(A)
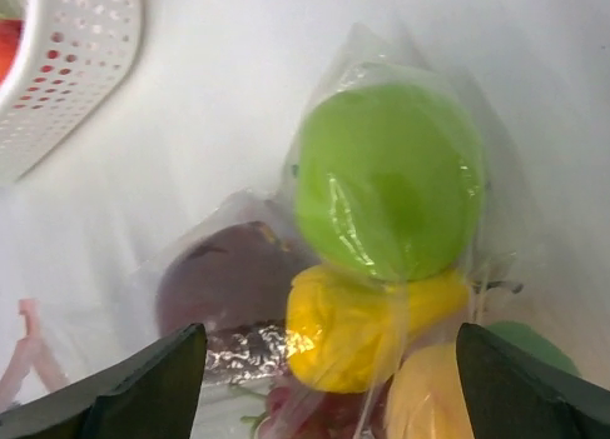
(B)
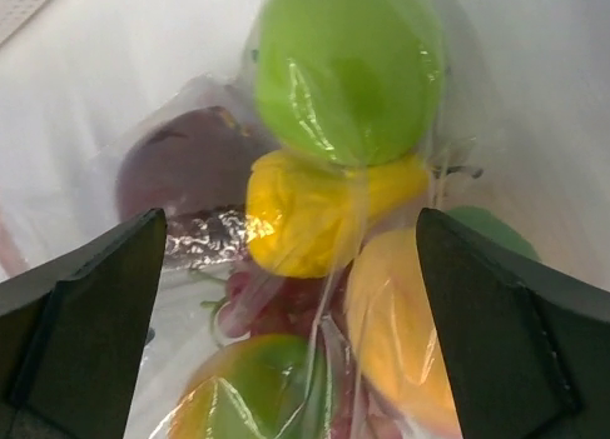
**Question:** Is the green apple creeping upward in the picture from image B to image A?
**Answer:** no

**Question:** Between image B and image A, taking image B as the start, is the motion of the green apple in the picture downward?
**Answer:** yes

